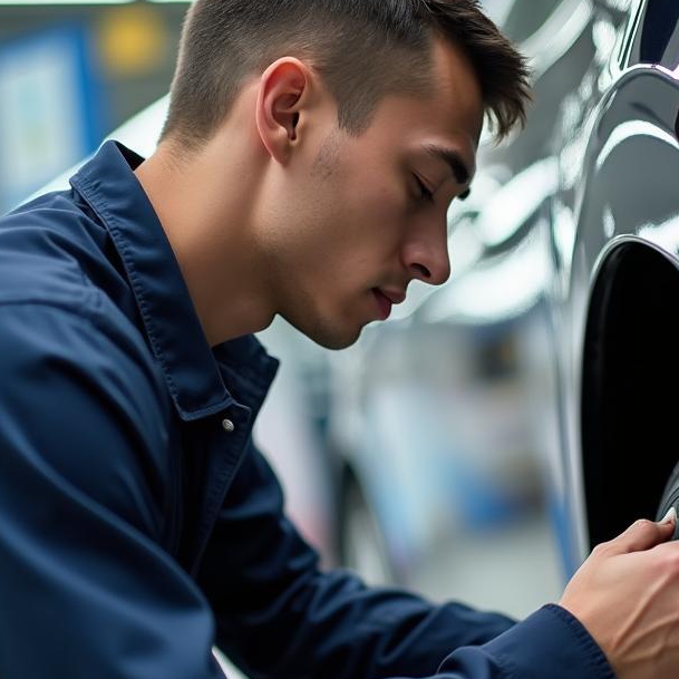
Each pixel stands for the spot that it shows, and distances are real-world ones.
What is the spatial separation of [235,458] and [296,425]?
296cm

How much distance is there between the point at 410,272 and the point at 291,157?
0.14 metres

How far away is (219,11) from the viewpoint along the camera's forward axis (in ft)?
3.86

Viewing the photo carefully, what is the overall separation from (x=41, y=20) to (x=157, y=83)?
2.60 m

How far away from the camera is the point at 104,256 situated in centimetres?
102

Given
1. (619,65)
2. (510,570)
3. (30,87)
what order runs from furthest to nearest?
(30,87) → (510,570) → (619,65)

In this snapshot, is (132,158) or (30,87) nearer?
(132,158)

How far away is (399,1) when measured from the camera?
111cm

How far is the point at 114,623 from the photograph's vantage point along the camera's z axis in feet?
2.51

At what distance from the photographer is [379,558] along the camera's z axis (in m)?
2.46

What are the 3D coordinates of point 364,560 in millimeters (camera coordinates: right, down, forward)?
(51, 456, 2681)

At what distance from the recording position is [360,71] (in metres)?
1.07

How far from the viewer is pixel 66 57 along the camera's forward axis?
566 centimetres

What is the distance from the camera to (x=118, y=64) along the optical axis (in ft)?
26.3

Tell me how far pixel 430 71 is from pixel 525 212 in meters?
0.29

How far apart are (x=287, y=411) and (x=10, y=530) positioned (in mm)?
3694

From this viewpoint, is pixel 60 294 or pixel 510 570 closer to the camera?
pixel 60 294

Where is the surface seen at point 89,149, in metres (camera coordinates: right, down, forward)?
(-1.01, -0.77, 5.40)

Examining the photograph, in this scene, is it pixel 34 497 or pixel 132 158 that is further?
pixel 132 158

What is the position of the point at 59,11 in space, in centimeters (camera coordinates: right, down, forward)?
(-173, -202, 831)

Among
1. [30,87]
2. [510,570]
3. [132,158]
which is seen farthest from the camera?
[30,87]

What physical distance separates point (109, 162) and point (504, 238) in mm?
505

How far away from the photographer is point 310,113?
106cm
